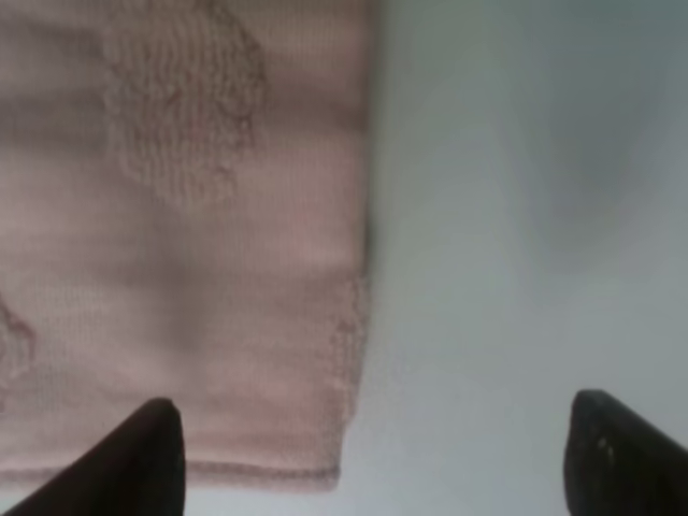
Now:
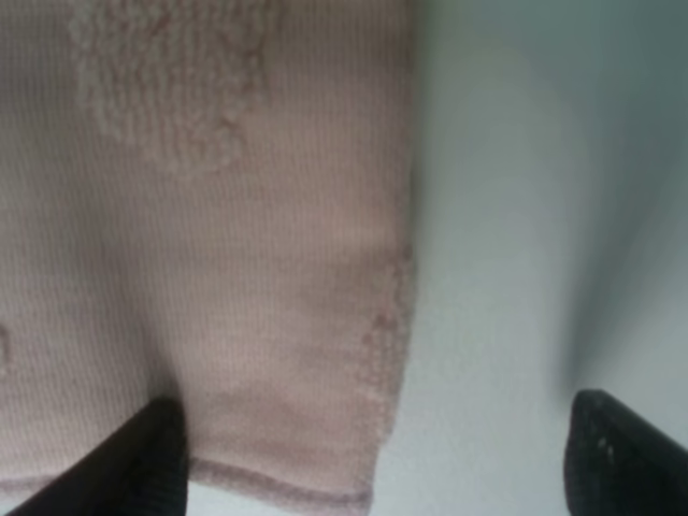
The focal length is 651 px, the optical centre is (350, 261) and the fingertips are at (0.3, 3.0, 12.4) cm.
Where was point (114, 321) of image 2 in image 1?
[122, 328]
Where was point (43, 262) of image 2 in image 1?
[69, 276]
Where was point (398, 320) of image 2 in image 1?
[356, 325]
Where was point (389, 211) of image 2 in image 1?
[347, 238]
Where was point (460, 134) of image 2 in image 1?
[405, 180]
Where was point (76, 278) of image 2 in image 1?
[95, 290]
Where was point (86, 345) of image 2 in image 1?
[97, 347]
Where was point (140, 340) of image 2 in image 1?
[143, 346]
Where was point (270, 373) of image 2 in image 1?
[250, 374]
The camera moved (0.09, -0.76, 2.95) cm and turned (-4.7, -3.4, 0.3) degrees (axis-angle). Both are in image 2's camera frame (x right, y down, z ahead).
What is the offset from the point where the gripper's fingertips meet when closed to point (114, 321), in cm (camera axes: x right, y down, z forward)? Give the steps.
In image 1: (122, 328)
Lens distortion: small
Without the rotation = (122, 328) rotated by (4.7, 3.4, -0.3) degrees = (166, 275)
Disparity in x = 166 - 114 = 52 px
Pixels from centre = 166 - 350 = -184 px
Depth = (focal length * move right - pixels from centre * move ahead) / disparity = (651 * 0.09 - (-184) * 2.95) / 52 = (58.59 - (-542.8)) / 52 = 601.39 / 52 = 11.6 cm
Right of the camera = (x - centre x) * depth / focal length = (114 - 350) * 11.6 / 651 = -4.2 cm
Down from the camera = (y - centre y) * depth / focal length = (321 - 261) * 11.6 / 651 = 1.1 cm
From the fingertips = (right, down, depth) - fingertips = (-4.2, 1.1, 11.6) - (0.3, 3.0, 12.4) = (-4.5, -1.9, -0.8) cm
Between the fingers? no
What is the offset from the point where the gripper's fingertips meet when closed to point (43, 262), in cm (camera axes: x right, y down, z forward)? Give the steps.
In image 1: (69, 276)
Lens distortion: small
Without the rotation = (69, 276) rotated by (4.7, 3.4, -0.3) degrees = (113, 224)
Disparity in x = 113 - 43 = 70 px
Pixels from centre = 113 - 350 = -237 px
Depth = (focal length * move right - pixels from centre * move ahead) / disparity = (651 * 0.09 - (-237) * 2.95) / 70 = (58.59 - (-699.15)) / 70 = 757.74 / 70 = 10.8 cm
Right of the camera = (x - centre x) * depth / focal length = (43 - 350) * 10.8 / 651 = -5.1 cm
Down from the camera = (y - centre y) * depth / focal length = (262 - 261) * 10.8 / 651 = 0.0 cm
From the fingertips = (right, down, depth) - fingertips = (-5.1, 0.0, 10.8) - (0.3, 3.0, 12.4) = (-5.4, -3.0, -1.6) cm
Between the fingers? no
